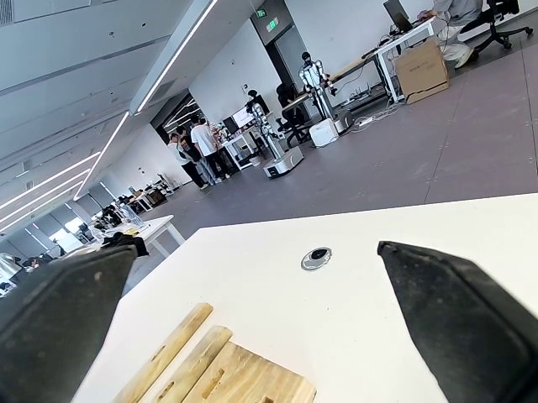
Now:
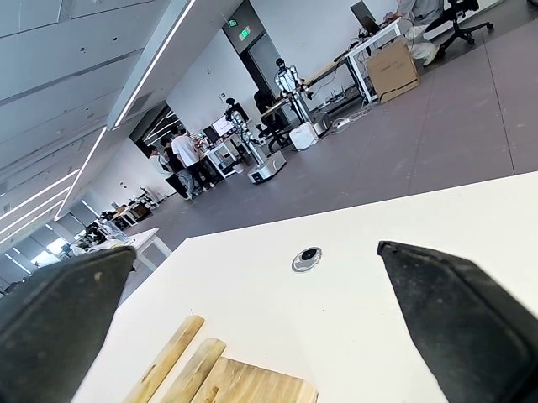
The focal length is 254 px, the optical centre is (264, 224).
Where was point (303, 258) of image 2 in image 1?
[313, 257]
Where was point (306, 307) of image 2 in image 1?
[312, 305]
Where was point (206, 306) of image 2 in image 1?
[215, 294]
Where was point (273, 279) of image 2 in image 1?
[282, 275]
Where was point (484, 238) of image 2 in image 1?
[497, 253]
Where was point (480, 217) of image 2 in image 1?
[495, 232]
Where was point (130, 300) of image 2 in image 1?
[143, 282]
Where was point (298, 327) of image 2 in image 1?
[303, 323]
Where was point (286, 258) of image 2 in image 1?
[296, 256]
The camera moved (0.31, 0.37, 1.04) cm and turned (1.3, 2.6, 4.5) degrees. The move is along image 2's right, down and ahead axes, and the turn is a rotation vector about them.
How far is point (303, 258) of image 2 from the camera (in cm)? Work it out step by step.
Match in image 1: (313, 257)
Lens distortion: small
Without the rotation = (313, 257) rotated by (-1.3, -2.6, -4.5) degrees = (304, 259)
Parallax in x = 304 - 303 = 1 px, too small to triangulate
Depth by eye ≈ 41.8 cm
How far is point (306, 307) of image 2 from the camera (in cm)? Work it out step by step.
Match in image 1: (312, 305)
Lens distortion: small
Without the rotation = (312, 305) rotated by (-1.3, -2.6, -4.5) degrees = (307, 307)
Parallax in x = 307 - 306 = 1 px, too small to triangulate
Depth by eye ≈ 33.3 cm
